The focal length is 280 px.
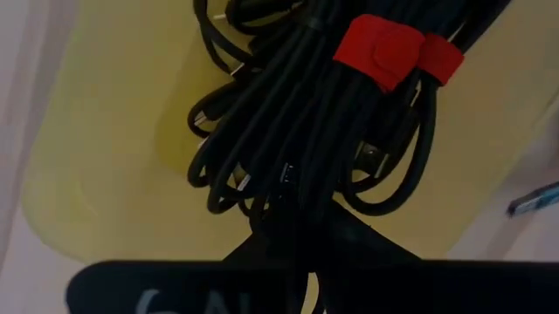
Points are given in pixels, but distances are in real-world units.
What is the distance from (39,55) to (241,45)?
0.318ft

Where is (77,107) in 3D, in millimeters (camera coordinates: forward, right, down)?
(135, -99, -25)

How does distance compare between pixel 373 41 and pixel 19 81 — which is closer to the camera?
pixel 373 41

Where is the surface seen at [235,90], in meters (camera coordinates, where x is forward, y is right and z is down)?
(0.119, -0.019, -0.029)

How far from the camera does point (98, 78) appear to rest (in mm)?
130

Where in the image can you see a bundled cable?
(332, 148)

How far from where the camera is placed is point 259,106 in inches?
3.89

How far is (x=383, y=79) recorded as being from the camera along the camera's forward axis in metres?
0.08

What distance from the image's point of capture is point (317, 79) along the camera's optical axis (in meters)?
0.09

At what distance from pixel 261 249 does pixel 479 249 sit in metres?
0.17

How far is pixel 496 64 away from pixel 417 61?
9.1cm

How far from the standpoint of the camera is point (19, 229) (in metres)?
0.16

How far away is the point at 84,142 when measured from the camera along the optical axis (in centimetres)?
13.9

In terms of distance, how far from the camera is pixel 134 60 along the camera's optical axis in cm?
12.6

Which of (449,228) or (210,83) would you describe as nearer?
(210,83)

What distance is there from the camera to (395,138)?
0.311 ft

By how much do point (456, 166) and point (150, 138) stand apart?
0.531ft

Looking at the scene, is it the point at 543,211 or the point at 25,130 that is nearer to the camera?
the point at 25,130
